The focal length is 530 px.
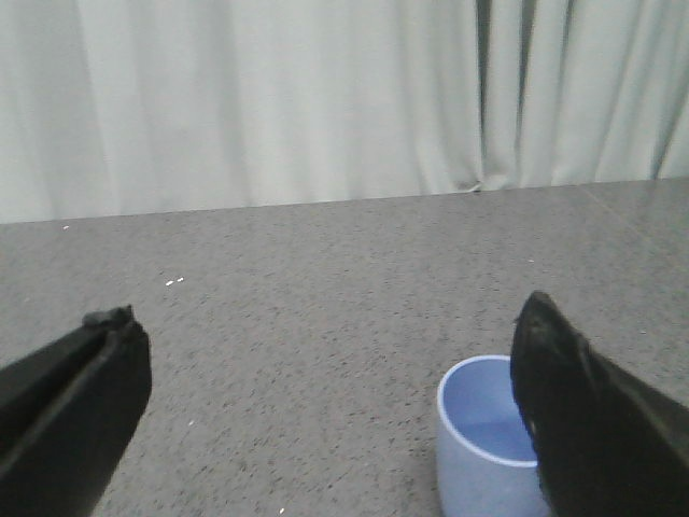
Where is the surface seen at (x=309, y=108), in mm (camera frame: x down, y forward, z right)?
(-170, 712, -48)

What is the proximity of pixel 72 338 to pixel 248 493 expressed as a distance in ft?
1.081

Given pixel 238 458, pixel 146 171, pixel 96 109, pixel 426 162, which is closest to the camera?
pixel 238 458

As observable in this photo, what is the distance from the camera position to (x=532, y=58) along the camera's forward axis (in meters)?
0.712

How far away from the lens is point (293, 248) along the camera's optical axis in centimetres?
65.8

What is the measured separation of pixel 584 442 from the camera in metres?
0.079

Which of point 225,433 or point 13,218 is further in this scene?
point 13,218

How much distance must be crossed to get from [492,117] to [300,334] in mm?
422

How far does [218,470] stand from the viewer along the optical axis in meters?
0.383

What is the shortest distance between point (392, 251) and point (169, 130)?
1.075 feet

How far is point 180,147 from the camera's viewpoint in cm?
70.2

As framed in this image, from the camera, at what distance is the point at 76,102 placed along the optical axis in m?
0.663

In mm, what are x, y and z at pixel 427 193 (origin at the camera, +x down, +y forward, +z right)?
(-62, 793, 124)

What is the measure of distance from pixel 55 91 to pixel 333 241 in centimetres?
38.8

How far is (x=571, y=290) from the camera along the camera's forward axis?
1.870 feet

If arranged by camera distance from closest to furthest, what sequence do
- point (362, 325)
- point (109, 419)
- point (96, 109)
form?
point (109, 419), point (362, 325), point (96, 109)

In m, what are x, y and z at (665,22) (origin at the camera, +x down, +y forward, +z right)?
(-0.286, 0.714, 0.431)

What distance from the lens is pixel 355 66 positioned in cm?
68.6

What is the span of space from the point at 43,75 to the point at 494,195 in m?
0.616

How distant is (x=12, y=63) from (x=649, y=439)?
750 millimetres

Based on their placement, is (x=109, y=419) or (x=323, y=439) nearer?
(x=109, y=419)

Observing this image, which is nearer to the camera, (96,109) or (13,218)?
(96,109)

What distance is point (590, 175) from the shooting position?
809mm
